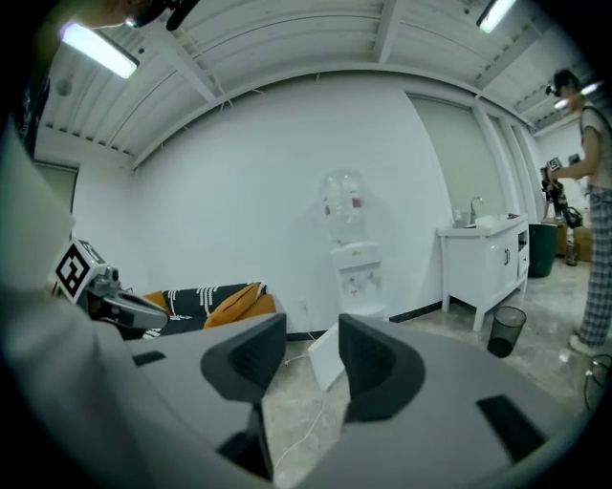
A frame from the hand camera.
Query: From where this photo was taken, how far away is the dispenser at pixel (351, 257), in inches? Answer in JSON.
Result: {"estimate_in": 30.8}
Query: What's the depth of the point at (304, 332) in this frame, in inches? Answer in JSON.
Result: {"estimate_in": 48.5}
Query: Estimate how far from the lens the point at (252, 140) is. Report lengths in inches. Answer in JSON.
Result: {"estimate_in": 47.8}
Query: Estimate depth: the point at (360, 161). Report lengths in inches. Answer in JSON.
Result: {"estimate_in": 44.0}
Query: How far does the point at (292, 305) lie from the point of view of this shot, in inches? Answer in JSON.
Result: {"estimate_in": 48.4}
